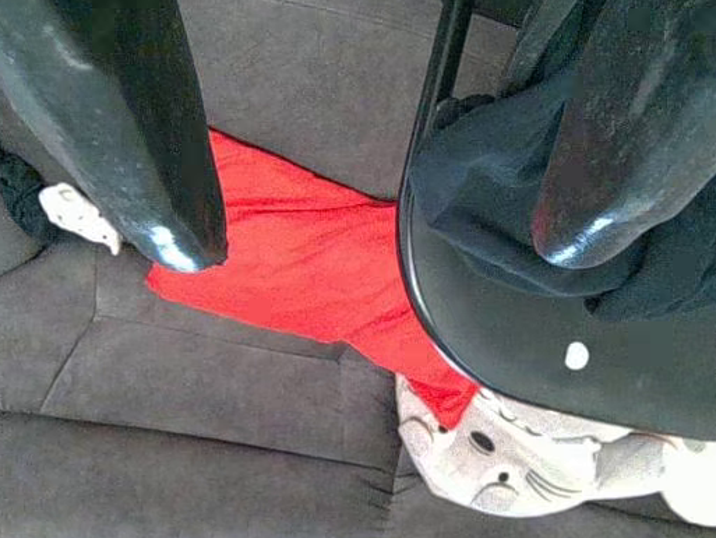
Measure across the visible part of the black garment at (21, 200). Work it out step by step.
Real size ≈ 4.9 cm
Endpoints: (6, 208), (38, 193)
Size in the image = √((38 - 6)² + (208 - 193)²) = 35 px
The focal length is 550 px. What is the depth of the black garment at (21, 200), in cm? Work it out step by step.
Distance from the camera = focal length × real size / size in the image = 550 × 4.9 / 35 = 77.0 cm
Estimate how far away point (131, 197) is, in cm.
7.1
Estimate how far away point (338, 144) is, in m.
0.63
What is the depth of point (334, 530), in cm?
96.1
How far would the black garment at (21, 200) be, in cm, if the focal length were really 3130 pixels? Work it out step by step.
Distance from the camera = focal length × real size / size in the image = 3130 × 4.9 / 35 = 438.2 cm
